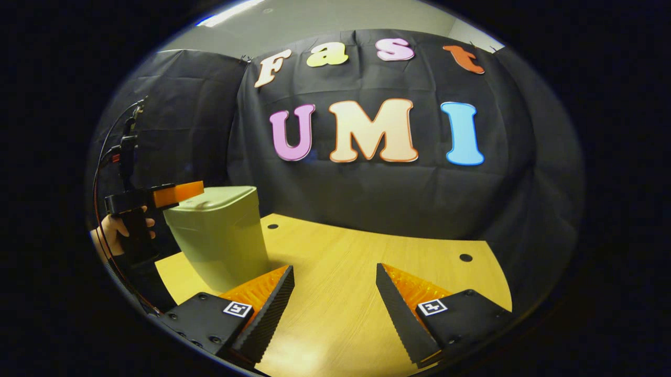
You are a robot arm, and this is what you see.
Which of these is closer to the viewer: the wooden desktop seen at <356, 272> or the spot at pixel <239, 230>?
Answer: the spot at pixel <239, 230>
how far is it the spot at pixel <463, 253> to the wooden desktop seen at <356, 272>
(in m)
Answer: 0.416 metres
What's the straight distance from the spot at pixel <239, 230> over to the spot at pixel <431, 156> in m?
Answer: 0.655 metres
